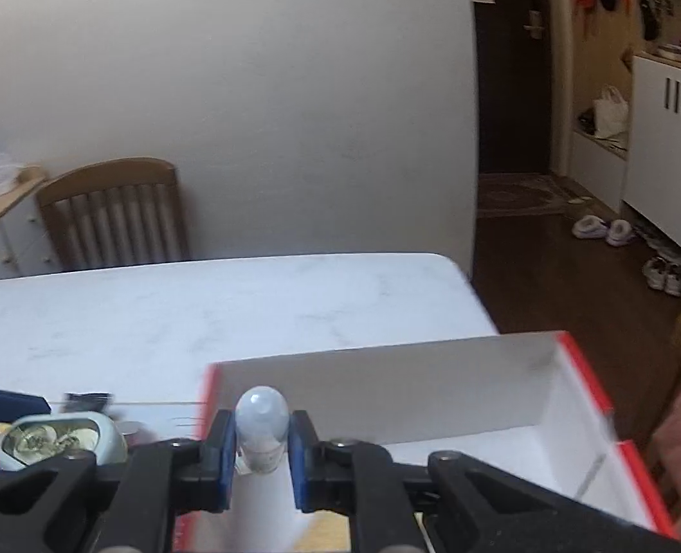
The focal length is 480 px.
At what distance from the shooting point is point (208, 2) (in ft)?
3.594

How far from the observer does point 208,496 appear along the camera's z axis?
0.087m

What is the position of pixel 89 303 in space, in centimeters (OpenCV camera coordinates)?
(-37.1, 3.6, 64.4)

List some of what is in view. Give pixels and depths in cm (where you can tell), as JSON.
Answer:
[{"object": "pen", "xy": [262, 427], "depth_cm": 12.4}, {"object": "dispenser", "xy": [58, 440]}]

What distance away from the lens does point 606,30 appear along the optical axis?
2.290 m

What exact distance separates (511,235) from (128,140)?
1.932 m

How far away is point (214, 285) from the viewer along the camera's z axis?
66.0 cm

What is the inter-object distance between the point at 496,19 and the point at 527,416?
9.495 ft

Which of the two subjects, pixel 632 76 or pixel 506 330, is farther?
pixel 632 76

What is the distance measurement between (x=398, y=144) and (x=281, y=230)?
1.430 ft

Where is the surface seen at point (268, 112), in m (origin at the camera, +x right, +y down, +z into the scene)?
(-0.188, -0.455, 1.266)

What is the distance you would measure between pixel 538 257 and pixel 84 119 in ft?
6.636

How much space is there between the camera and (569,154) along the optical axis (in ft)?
9.434

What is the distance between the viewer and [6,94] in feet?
3.663

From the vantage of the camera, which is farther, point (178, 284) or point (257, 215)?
point (257, 215)

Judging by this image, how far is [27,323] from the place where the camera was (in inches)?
23.81

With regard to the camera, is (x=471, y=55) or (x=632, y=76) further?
(x=632, y=76)

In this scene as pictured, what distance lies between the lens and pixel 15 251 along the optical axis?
1079 millimetres
